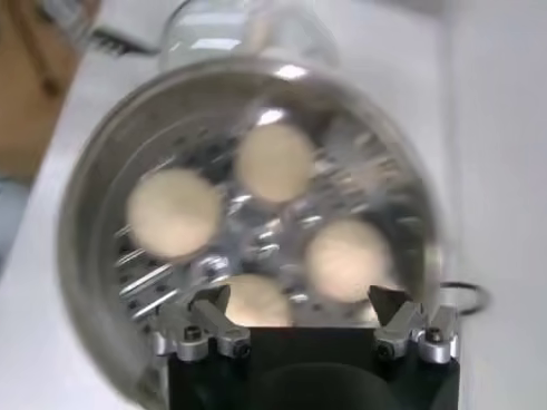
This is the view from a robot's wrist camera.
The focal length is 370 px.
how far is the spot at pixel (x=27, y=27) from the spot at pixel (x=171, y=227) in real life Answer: 145.7 cm
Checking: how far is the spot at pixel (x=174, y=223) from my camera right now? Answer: 29.7 cm
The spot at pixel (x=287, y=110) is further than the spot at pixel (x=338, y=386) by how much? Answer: 24.7 cm
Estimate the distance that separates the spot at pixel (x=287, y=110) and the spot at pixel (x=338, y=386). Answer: 29.4 cm
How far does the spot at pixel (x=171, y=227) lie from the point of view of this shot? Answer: 29.8 cm
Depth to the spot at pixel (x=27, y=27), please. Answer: 132.5 cm
